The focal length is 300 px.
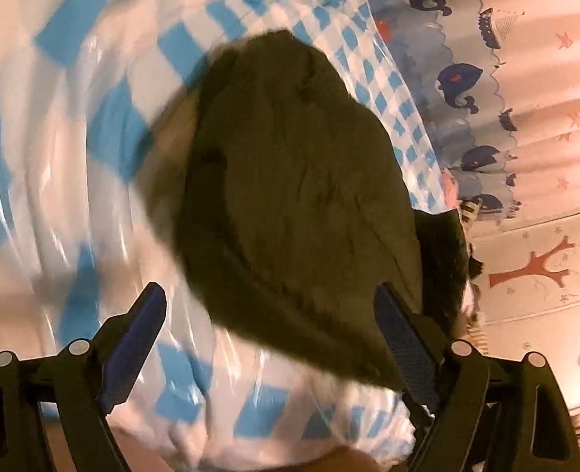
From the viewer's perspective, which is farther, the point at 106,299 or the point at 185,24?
the point at 185,24

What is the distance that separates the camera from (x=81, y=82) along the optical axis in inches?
4.47

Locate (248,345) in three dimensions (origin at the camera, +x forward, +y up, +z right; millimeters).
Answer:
(206, -80, -29)

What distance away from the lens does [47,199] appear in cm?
10.2

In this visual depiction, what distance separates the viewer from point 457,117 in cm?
110.0

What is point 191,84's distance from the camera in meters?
0.193

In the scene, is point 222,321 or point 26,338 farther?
point 222,321

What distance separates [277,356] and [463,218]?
63.91 inches

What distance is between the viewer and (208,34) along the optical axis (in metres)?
0.218

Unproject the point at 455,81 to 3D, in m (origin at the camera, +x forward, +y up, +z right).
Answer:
(0.984, 0.619, 0.711)

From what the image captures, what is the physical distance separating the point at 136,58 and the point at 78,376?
17.8 centimetres

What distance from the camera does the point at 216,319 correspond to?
0.187 meters

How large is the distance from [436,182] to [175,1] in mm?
1081

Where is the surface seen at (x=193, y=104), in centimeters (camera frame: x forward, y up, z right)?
(19.3, 9.5, -6.9)

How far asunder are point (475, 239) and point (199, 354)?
2146 mm

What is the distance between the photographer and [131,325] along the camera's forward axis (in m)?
0.080

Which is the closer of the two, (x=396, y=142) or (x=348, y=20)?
(x=348, y=20)

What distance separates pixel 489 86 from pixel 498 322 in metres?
1.351

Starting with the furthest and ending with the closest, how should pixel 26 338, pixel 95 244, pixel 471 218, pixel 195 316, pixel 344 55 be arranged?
pixel 471 218 → pixel 344 55 → pixel 195 316 → pixel 95 244 → pixel 26 338

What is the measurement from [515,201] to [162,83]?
1.926 metres

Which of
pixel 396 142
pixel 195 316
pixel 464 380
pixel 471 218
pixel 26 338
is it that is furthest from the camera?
pixel 471 218

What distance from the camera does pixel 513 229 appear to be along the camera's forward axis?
163.1cm

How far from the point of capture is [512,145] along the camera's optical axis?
1074 millimetres
